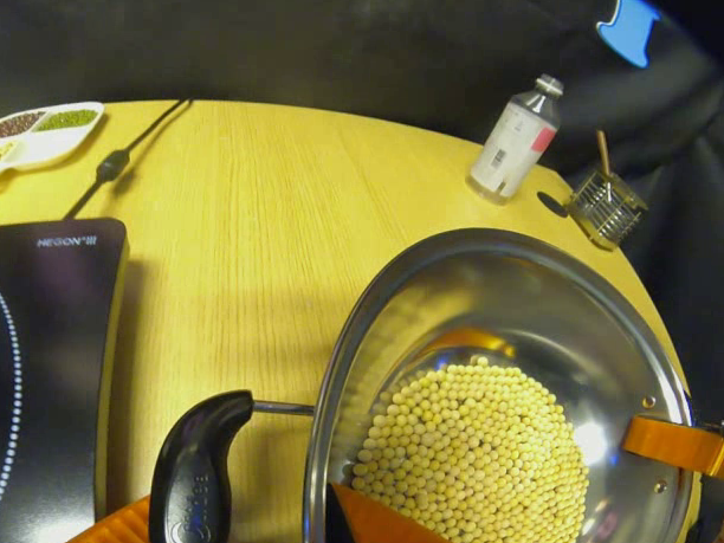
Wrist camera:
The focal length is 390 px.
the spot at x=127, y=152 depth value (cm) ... 25.4
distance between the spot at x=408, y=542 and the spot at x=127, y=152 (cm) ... 33.5
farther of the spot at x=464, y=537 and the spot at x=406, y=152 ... spot at x=406, y=152
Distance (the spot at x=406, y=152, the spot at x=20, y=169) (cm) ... 40.4
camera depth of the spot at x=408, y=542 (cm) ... 8.3
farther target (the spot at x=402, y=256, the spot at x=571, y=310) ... spot at x=571, y=310
